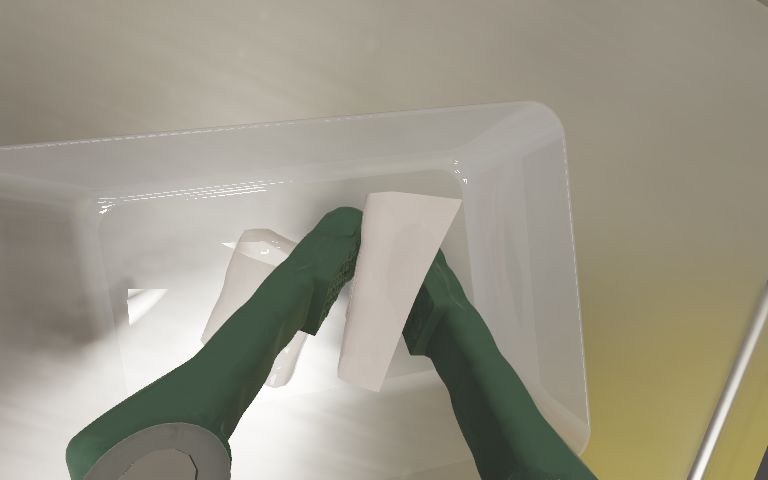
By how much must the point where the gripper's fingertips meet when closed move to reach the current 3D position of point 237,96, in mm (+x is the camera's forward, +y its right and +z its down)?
(9, -56, -61)

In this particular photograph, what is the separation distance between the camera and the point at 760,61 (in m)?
0.179

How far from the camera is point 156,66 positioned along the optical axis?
5.51 inches

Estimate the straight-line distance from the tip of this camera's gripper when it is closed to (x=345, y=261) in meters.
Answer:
0.028

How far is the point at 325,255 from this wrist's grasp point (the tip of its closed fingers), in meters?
0.035

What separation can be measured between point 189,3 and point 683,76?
0.225 metres

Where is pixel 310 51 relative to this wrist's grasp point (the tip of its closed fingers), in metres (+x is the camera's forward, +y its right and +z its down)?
(0.012, -0.027, -0.081)

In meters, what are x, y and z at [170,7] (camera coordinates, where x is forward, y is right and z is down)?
(0.139, -0.083, -0.091)

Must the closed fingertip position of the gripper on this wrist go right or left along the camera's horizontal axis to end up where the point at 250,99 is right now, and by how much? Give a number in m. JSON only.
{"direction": "left", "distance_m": 0.051}

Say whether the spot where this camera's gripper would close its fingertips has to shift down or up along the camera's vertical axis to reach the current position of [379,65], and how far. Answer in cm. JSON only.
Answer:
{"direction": "up", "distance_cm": 7.8}

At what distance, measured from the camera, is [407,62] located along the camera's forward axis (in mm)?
154

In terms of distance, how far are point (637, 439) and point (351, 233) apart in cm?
18.5

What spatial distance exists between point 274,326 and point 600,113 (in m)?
0.173

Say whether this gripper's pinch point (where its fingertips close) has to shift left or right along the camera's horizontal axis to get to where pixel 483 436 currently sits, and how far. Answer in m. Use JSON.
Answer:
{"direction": "right", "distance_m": 0.026}

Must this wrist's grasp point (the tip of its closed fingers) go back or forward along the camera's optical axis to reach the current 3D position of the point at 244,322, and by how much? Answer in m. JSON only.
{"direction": "back", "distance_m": 0.060}

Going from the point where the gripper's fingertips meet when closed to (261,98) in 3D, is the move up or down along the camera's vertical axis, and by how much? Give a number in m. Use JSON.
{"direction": "up", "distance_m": 0.061}

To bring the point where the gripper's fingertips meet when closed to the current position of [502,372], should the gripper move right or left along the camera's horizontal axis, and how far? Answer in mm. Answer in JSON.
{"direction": "right", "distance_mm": 32}

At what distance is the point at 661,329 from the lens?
179mm

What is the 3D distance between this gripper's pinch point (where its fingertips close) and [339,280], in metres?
0.032

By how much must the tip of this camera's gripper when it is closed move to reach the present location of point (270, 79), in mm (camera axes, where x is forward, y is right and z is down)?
(11, -43, -69)
